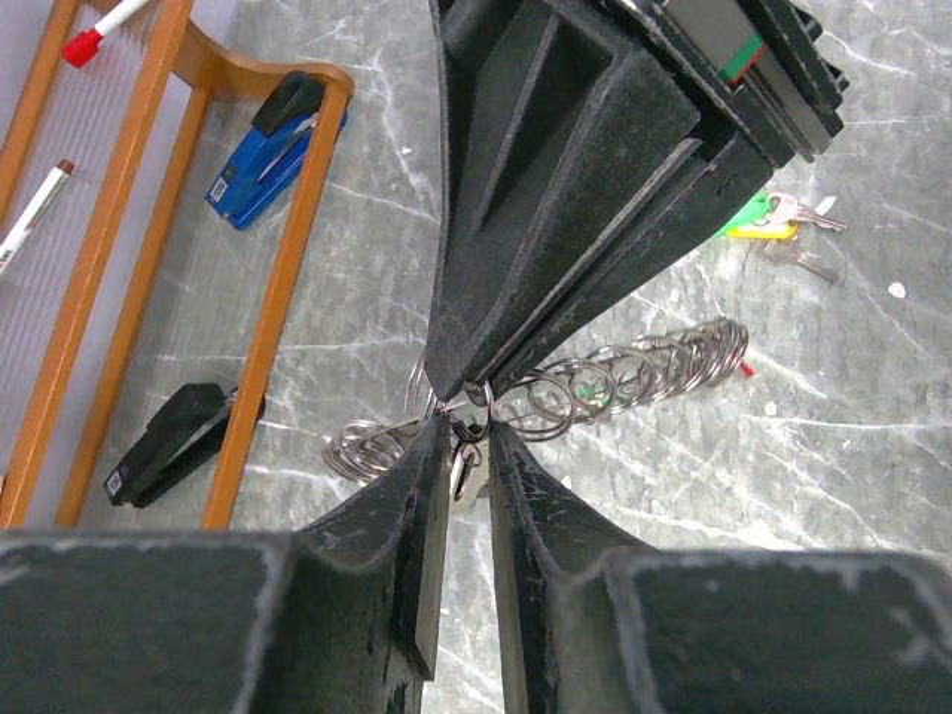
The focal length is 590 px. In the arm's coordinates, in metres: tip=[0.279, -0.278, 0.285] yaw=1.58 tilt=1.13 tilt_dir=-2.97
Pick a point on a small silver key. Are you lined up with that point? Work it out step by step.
Small silver key: at (775, 252)
Spot straight below the gripper: (479, 434)
Gap right in the image: about 0.113 m
Gap up in the image: about 0.146 m
Image right, in the arm's axes = (cos(yaw), sin(yaw)) = (cos(1.58), sin(1.58)) = (-0.009, 1.000)
Image up, in the arm's axes = (-sin(yaw), cos(yaw)) = (-1.000, -0.009)
Move = gap right * image right + gap up * image up = 0.113 * (-0.009, 1.000) + 0.146 * (-1.000, -0.009) = (-0.147, 0.112) m
Target = tip + move = (0.279, -0.278) + (-0.147, 0.112) = (0.132, -0.166) m
Distance to move = sqrt((-0.147)^2 + 0.112^2) = 0.185 m
Lined up (within 0.02 m)? 0.185 >= 0.02, so no
